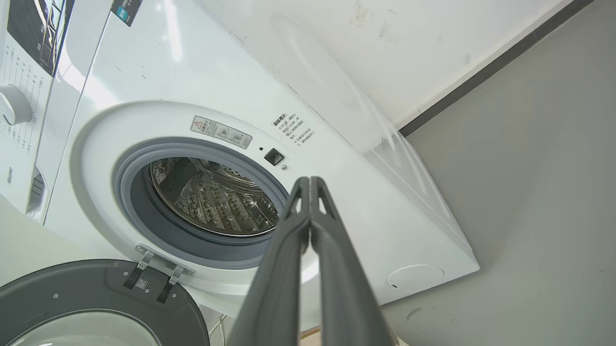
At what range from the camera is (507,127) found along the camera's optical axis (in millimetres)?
632

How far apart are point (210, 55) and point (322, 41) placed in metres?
0.639

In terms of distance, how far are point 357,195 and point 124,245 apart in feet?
1.720

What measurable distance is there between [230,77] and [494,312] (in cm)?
59.5

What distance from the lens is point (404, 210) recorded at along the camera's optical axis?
375 millimetres

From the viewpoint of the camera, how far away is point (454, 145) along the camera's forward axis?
739 millimetres

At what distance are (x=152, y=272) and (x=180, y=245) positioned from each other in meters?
0.082

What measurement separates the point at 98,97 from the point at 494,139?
0.863 m

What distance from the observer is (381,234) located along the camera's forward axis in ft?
1.349

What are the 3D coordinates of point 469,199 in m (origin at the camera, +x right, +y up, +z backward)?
(0.419, -0.074, -0.599)

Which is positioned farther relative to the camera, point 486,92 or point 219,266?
point 486,92

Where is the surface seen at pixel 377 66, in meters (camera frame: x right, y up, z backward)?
(0.246, 0.361, -0.815)

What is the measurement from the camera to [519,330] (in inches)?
14.99

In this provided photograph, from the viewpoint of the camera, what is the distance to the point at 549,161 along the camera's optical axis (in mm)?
502

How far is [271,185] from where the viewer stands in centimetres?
38.5

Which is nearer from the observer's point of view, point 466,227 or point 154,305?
point 154,305

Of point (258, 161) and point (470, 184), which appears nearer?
point (258, 161)

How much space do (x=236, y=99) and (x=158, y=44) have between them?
0.323ft

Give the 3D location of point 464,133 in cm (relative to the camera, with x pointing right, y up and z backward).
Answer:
(49.9, 11.7, -73.6)

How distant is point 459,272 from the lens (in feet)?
1.549

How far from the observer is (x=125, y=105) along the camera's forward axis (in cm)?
30.7

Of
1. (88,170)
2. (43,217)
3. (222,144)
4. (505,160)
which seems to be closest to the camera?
(222,144)

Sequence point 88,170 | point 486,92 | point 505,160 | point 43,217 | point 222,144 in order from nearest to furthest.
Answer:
point 222,144, point 88,170, point 43,217, point 505,160, point 486,92
